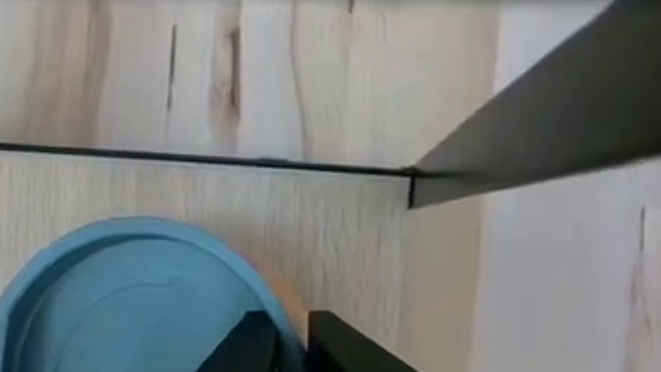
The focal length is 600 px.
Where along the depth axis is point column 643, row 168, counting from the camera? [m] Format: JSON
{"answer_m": 0.194}
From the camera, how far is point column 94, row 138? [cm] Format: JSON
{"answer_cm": 19.6}
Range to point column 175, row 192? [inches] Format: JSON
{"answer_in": 5.9}
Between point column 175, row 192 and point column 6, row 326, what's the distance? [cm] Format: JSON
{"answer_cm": 5.5}
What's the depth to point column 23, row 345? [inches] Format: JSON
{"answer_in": 4.3}
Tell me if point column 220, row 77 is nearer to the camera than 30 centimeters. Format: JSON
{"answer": true}
